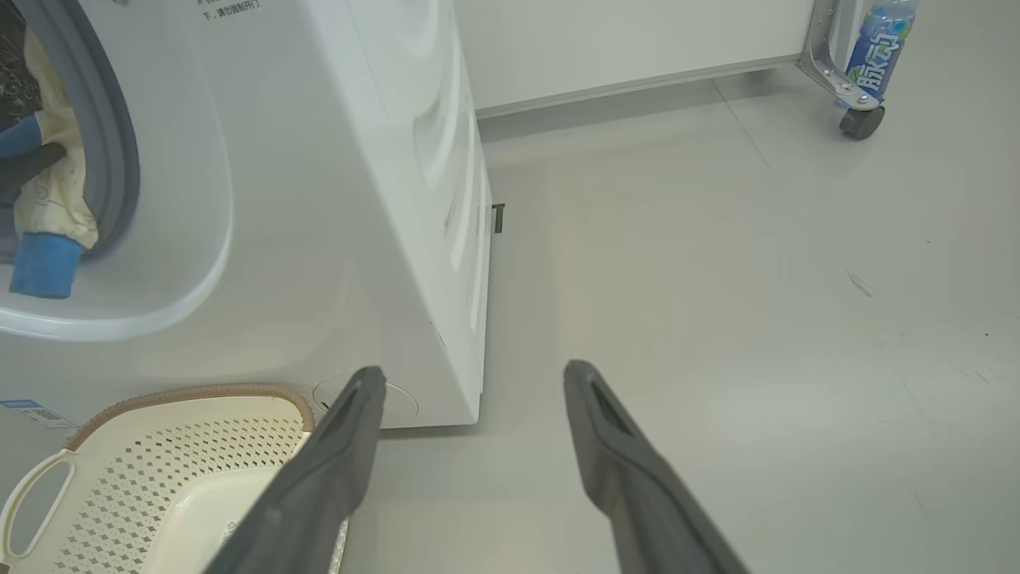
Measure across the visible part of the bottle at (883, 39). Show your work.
True size ≈ 6.9 cm
Opposite edges: (861, 30), (903, 47)
Apparent size = sqrt((903 - 861)^2 + (47 - 30)^2) = 45 px
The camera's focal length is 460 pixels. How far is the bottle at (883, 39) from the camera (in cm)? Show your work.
Distance from the camera = focal length * true size / apparent size = 460 * 6.9 / 45 = 70.5 cm
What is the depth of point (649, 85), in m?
0.827
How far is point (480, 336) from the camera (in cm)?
53.3
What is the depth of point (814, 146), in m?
0.719
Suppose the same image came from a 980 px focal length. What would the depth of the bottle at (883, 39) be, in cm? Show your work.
Distance from the camera = focal length * true size / apparent size = 980 * 6.9 / 45 = 150.3 cm
